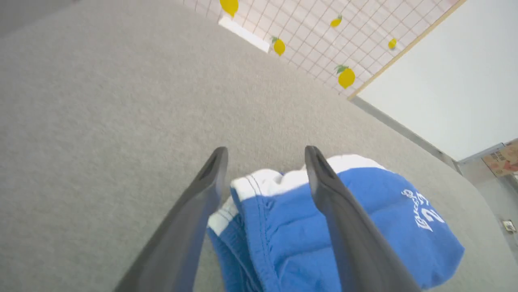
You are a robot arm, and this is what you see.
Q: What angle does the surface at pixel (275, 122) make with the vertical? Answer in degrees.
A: 90
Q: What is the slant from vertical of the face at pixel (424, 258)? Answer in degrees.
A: 81
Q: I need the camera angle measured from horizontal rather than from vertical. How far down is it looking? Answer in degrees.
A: 50
